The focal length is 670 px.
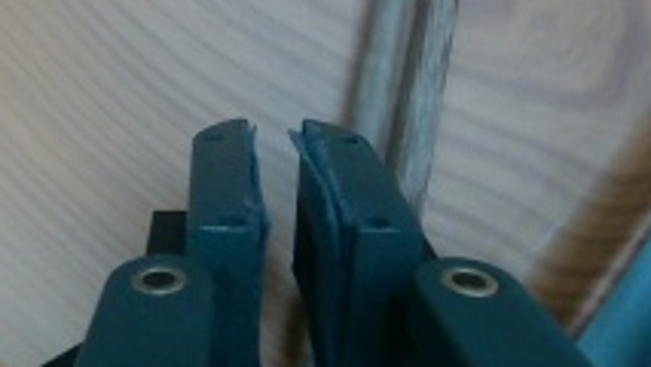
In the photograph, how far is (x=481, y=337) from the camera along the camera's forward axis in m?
0.07

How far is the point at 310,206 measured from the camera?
9.0 cm

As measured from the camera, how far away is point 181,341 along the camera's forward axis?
0.06 m

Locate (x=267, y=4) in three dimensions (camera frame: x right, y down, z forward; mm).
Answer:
(-12, -36, 133)

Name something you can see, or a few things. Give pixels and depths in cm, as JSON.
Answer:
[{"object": "chopsticks", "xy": [423, 16], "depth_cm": 13.9}]

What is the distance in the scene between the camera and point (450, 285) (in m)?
0.07

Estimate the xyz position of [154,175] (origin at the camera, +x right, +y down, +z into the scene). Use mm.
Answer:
(-32, -1, 122)

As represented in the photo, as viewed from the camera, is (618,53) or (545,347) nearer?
(545,347)

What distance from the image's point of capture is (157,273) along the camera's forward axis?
71 mm

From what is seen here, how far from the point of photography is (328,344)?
0.273ft

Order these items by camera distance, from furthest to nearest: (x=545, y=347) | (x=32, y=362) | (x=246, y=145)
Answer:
(x=32, y=362), (x=246, y=145), (x=545, y=347)

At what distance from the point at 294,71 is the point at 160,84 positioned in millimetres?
27

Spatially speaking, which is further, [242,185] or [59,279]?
[59,279]

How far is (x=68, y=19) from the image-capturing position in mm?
124

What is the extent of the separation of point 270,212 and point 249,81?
33 mm

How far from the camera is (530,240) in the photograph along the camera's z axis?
13.5cm

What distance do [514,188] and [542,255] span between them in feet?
0.04
